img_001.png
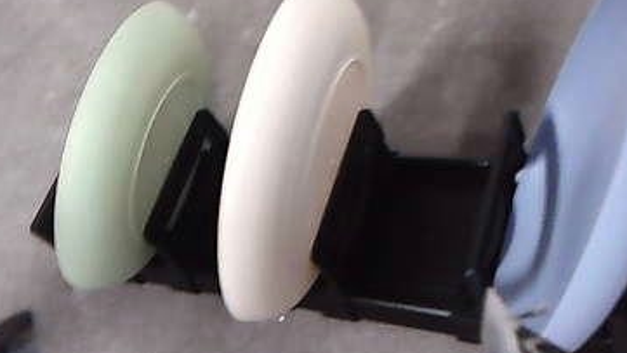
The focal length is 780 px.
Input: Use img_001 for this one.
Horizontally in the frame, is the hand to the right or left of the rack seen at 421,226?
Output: Left.
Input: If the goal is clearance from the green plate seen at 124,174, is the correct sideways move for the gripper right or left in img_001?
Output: Right.
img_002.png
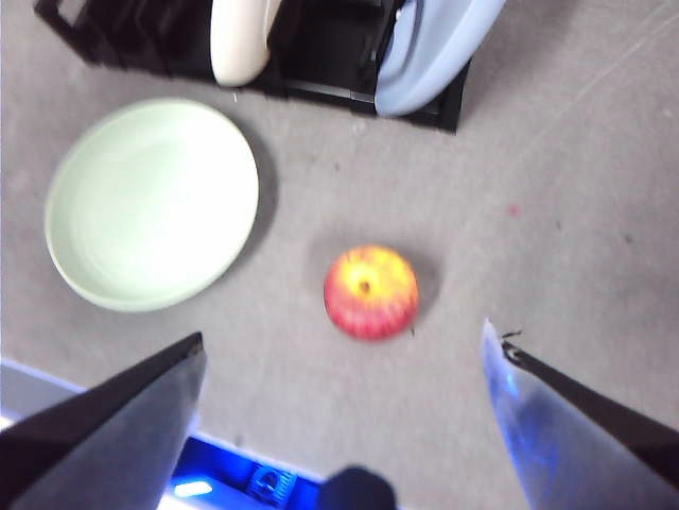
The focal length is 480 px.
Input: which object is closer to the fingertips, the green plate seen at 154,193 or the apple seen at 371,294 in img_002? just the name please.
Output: The apple.
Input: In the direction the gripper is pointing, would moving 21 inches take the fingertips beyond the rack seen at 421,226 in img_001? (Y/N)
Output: Y.
